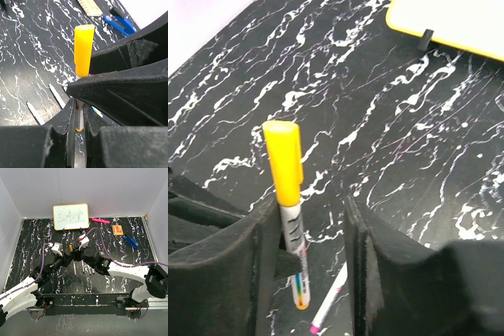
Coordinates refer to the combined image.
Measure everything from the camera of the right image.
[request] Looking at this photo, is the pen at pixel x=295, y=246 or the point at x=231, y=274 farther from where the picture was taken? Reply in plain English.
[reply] Of the pen at pixel x=295, y=246 and the point at x=231, y=274, the camera is farther from the pen at pixel x=295, y=246.
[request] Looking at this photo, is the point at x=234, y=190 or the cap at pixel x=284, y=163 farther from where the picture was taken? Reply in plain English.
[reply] Of the point at x=234, y=190 and the cap at pixel x=284, y=163, the camera is farther from the point at x=234, y=190.
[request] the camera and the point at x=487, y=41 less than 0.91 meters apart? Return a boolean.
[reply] true
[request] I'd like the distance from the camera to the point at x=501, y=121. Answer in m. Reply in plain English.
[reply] The distance from the camera to the point at x=501, y=121 is 0.37 meters.
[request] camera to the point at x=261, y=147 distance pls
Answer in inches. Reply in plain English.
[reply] Measured from the camera, the point at x=261, y=147 is 16 inches away.
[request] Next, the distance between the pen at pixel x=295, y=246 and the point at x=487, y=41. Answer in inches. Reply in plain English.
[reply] The segment joining the pen at pixel x=295, y=246 and the point at x=487, y=41 has a length of 16 inches.
